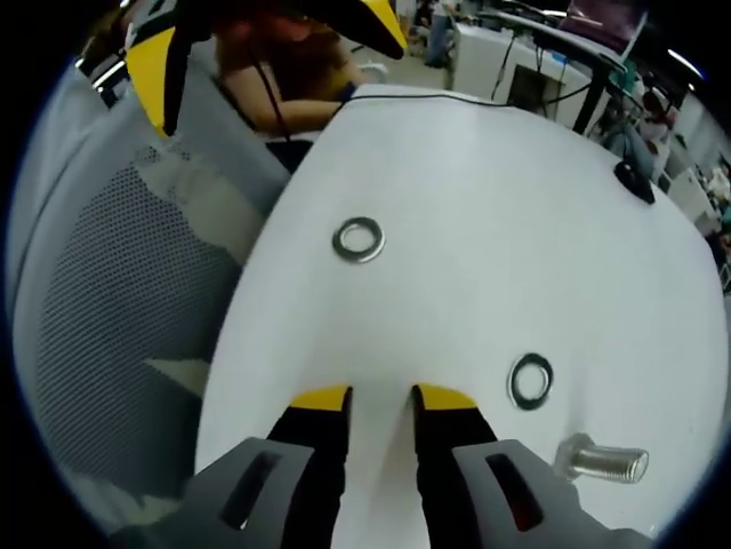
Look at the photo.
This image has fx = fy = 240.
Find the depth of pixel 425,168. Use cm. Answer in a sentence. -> The camera is separated from pixel 425,168 by 19.4 cm.
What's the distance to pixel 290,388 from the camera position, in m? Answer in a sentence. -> The distance between the lens and pixel 290,388 is 0.126 m.
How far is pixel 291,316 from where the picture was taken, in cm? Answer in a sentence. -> From where the picture was taken, pixel 291,316 is about 14.5 cm away.
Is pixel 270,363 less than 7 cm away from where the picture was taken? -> No.
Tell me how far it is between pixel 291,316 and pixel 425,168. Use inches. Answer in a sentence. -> As the crow flies, pixel 291,316 to pixel 425,168 is 6.4 in.
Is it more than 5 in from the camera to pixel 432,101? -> Yes.
